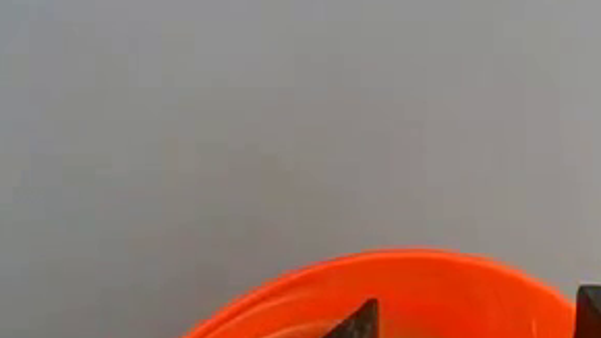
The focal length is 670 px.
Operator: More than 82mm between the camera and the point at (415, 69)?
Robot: yes
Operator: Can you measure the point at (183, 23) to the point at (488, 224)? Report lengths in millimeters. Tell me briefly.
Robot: Close to 88mm.
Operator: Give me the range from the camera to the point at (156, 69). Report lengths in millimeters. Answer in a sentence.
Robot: Its depth is about 153mm.
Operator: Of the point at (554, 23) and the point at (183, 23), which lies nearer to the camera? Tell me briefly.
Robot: Closer: the point at (183, 23)
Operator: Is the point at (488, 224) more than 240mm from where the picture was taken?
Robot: no
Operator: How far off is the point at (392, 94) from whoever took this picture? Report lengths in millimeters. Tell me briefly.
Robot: Approximately 167mm.
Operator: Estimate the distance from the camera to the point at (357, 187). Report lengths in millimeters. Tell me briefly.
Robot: Estimated at 161mm.
